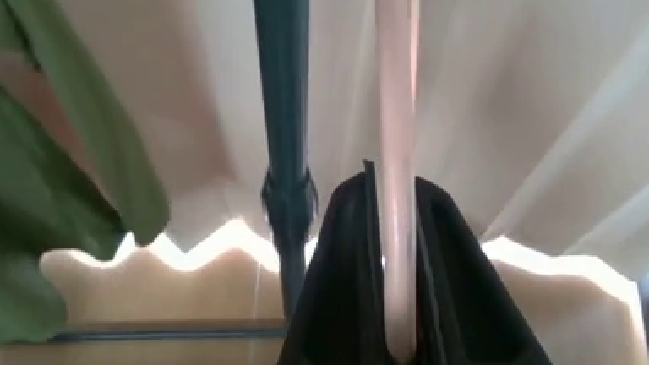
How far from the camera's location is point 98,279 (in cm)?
103.1

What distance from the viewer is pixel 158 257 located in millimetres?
1058

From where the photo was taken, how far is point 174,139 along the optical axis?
27.29 inches

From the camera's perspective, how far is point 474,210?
959 mm

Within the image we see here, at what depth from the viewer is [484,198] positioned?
0.914 m
